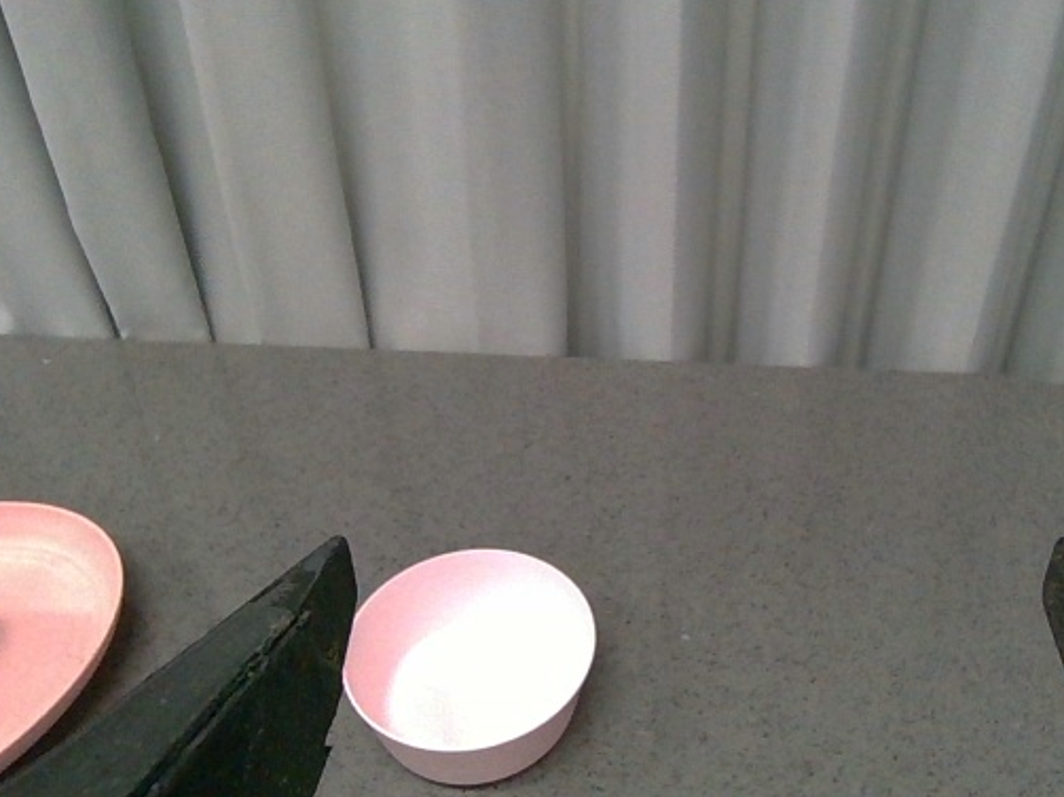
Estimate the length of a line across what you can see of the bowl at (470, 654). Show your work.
Physical size ≈ 12.2 cm
Edge pixels: (427, 778), (503, 550)
Apparent size = √((503 - 427)² + (778 - 550)²) = 240 px
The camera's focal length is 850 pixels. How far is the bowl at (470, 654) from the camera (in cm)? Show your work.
Depth = focal length · physical size / apparent size = 850 · 12.2 / 240 = 43.2 cm
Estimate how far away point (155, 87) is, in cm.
64.9
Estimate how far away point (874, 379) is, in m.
0.71
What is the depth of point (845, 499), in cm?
56.7
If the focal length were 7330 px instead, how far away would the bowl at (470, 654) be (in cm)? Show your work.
Depth = focal length · physical size / apparent size = 7330 · 12.2 / 240 = 372.6 cm
